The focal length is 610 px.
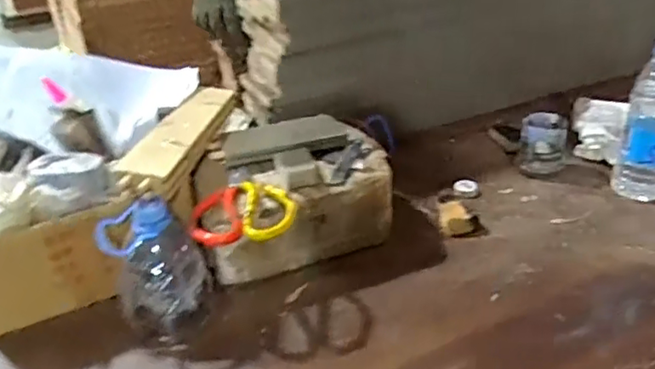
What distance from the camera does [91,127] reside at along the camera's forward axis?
2.282 feet

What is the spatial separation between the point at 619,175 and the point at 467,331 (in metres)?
0.355

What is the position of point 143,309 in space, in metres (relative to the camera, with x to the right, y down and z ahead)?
(-0.189, 0.129, 0.626)

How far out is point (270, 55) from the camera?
0.862 meters

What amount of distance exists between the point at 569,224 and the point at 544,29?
17.28 inches

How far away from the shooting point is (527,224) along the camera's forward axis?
77.6cm

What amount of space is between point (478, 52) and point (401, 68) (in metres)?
0.140

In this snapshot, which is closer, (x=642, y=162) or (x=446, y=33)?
(x=642, y=162)

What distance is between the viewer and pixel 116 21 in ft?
4.802

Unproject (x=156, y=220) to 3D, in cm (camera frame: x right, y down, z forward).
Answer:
(-16.7, 3.5, 59.5)

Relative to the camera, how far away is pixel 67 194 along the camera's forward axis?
0.620m

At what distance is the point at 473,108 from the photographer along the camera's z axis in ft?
4.364

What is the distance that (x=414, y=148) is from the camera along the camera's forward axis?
90.6 centimetres

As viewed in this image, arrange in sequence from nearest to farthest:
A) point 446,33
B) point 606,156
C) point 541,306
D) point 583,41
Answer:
point 541,306 < point 606,156 < point 446,33 < point 583,41

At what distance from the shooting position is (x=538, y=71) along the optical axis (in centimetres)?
123.8

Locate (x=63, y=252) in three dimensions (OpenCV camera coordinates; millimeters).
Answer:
(-270, 69, 622)

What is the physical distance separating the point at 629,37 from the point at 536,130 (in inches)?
17.58

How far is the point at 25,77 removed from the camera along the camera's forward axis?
2.519 feet

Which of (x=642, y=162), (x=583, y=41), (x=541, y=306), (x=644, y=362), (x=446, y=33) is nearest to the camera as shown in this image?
(x=644, y=362)

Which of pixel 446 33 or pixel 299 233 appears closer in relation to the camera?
pixel 299 233

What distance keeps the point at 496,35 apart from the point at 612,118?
0.254 meters

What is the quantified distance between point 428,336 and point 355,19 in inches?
20.67

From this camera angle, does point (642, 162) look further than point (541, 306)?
Yes
